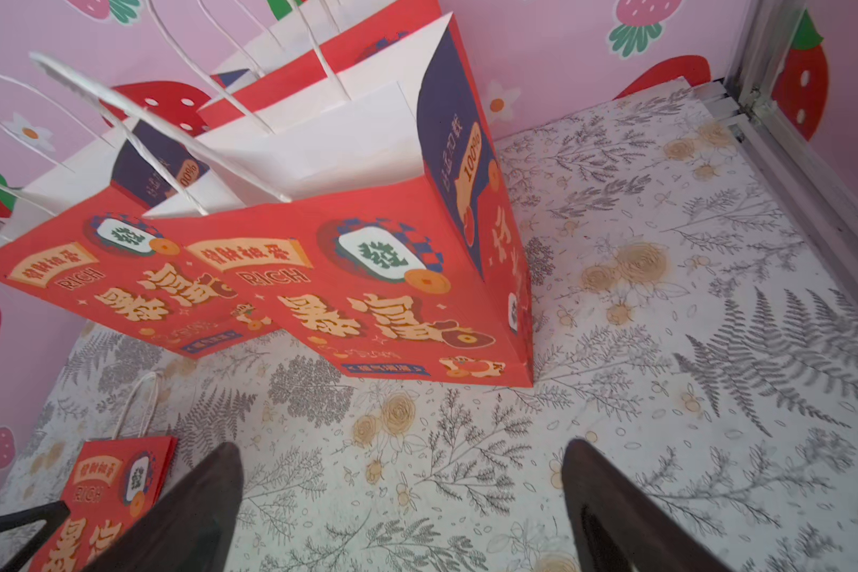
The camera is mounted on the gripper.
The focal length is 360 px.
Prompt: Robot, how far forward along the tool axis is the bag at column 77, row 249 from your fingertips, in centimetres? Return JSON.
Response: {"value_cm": 25.0}

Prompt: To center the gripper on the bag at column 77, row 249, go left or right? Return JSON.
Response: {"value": "left"}

